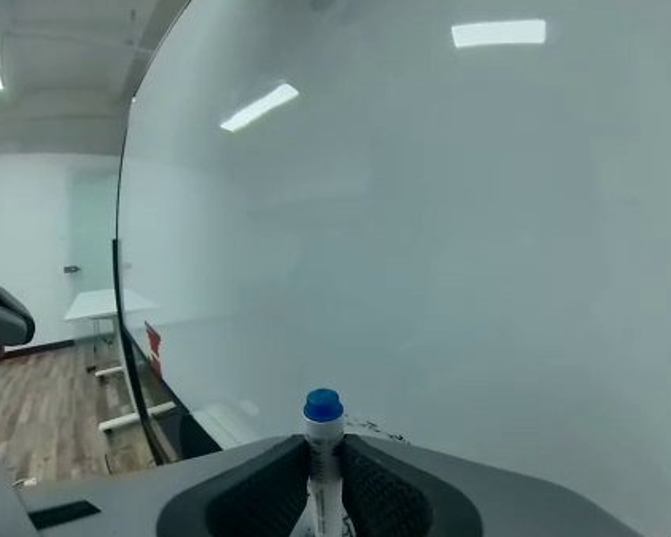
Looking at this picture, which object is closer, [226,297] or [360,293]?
[360,293]

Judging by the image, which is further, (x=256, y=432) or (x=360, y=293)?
(x=256, y=432)

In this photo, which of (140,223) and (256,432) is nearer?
(256,432)

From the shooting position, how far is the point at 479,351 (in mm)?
71

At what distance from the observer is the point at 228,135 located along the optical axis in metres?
0.182

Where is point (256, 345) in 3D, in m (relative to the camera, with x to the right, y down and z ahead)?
(-0.054, 0.051, 0.152)

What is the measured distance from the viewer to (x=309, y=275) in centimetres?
12.2

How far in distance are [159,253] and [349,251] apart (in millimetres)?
336

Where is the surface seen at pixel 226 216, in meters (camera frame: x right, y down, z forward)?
(-0.083, -0.041, 0.177)

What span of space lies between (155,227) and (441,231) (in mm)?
410

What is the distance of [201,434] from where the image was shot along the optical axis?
0.199 metres

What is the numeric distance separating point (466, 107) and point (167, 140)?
0.397m

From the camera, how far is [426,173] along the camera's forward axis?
0.086 m

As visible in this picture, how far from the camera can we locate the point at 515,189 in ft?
0.220

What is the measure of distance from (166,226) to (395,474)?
0.360 m

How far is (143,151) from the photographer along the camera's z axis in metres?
0.434

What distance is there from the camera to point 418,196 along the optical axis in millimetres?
88

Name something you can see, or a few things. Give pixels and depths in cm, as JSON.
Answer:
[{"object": "blue cap", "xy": [323, 405], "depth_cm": 8.6}]
